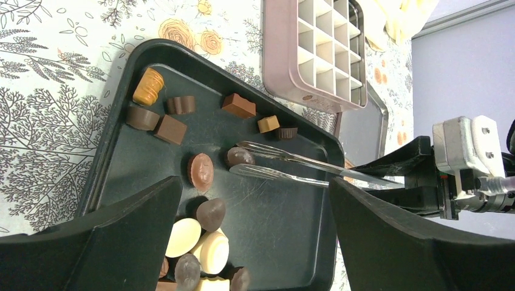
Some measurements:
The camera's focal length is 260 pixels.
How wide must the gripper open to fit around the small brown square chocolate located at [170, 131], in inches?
The small brown square chocolate located at [170, 131] has a width of 0.9 in.
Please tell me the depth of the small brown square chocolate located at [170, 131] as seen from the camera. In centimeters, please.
The small brown square chocolate located at [170, 131] appears at a camera distance of 23.4 cm.
